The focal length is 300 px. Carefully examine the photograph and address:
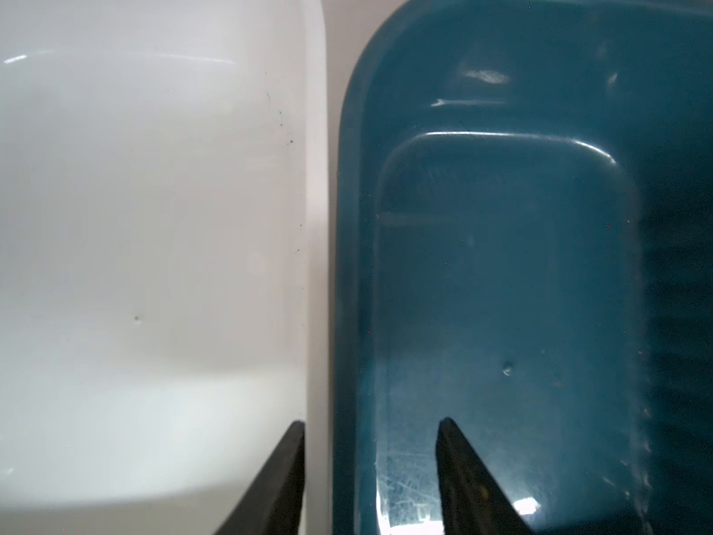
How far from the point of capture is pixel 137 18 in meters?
0.133

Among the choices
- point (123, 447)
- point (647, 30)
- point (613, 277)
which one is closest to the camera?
point (647, 30)

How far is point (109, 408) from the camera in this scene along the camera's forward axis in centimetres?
12.5

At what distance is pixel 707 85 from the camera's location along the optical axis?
101 millimetres

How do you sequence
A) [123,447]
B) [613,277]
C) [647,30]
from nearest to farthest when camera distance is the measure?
[647,30], [123,447], [613,277]

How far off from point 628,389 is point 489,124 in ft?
0.457

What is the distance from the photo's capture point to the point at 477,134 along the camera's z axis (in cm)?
13.8

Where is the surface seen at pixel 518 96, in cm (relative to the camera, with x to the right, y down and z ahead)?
(7.1, -7.0, 12.6)

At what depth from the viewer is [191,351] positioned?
5.08 inches

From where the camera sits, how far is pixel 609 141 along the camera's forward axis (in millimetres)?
137

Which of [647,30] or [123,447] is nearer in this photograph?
[647,30]

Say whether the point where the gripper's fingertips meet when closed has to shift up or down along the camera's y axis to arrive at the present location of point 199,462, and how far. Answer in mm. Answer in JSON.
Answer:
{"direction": "down", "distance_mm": 25}

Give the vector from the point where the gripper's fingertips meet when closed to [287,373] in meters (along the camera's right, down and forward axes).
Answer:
(-0.033, -0.007, 0.036)

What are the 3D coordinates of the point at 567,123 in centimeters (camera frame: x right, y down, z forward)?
(10.0, -6.4, 13.5)

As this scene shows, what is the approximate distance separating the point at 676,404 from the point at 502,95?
0.496 ft

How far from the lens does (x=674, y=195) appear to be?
5.04 inches

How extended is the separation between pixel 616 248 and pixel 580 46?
0.307 feet

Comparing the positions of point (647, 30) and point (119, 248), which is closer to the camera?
point (647, 30)

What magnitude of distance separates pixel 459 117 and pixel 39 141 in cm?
17.6

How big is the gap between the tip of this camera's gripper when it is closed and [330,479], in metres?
0.020

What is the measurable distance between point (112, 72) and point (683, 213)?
0.835 ft

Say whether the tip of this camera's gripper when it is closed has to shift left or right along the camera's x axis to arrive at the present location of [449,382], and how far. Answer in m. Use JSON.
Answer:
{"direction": "right", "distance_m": 0.039}

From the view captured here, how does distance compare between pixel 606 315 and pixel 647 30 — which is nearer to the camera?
pixel 647 30

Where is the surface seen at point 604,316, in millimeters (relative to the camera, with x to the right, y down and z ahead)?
(125, 23, 144)

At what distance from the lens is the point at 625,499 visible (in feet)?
0.462

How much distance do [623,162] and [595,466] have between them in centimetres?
13.8

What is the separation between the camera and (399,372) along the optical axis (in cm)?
13.6
